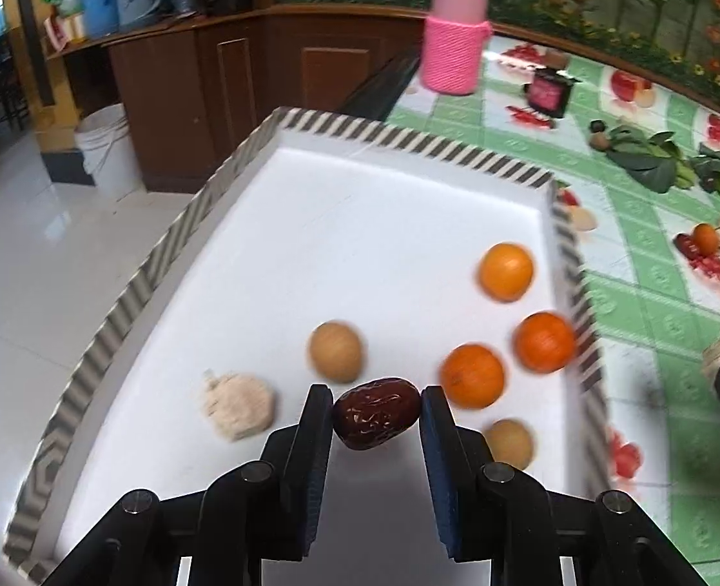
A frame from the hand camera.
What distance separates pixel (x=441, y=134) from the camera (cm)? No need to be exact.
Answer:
About 38 centimeters.
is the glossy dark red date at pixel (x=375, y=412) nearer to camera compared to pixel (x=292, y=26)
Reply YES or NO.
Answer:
YES.
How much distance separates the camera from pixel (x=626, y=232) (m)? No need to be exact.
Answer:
About 0.29 meters.
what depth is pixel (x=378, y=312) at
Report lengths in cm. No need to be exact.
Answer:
About 21 centimeters.
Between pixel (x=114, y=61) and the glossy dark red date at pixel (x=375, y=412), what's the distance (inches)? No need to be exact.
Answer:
About 64 inches.
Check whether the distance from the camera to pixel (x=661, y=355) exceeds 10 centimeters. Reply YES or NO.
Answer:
YES.
